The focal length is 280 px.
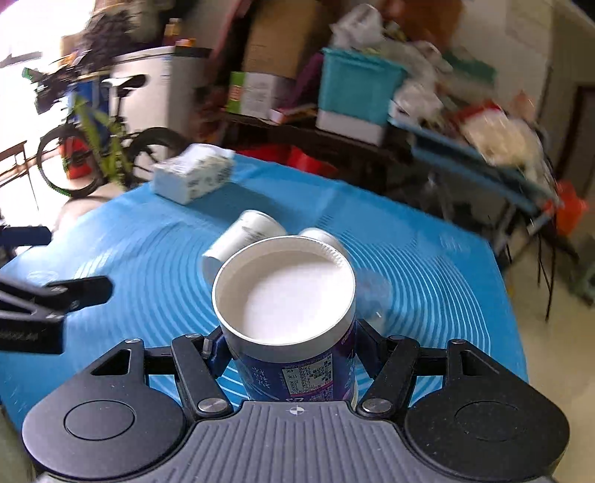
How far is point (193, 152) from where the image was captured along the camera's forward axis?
39.9cm

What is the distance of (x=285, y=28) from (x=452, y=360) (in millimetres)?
1267

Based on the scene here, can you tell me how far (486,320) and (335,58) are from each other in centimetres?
98.0

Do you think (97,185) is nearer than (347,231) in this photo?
No

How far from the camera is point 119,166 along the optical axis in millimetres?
909

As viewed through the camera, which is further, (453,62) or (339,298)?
(453,62)

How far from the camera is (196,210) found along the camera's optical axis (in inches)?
15.41

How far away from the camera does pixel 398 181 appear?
3.728 feet

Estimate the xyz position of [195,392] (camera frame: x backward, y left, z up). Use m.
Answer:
(-0.062, 0.026, -0.034)

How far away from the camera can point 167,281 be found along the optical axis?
267 mm

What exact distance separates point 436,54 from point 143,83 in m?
1.044

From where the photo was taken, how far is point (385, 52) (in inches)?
30.88

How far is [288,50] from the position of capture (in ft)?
2.974

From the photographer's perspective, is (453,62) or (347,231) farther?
(453,62)

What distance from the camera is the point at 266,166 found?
0.588 m

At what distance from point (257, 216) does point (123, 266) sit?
0.539ft

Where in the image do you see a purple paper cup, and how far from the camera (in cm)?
[286,297], 9.8 cm

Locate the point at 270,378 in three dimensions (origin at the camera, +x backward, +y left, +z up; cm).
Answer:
(-9.5, 1.0, -4.3)
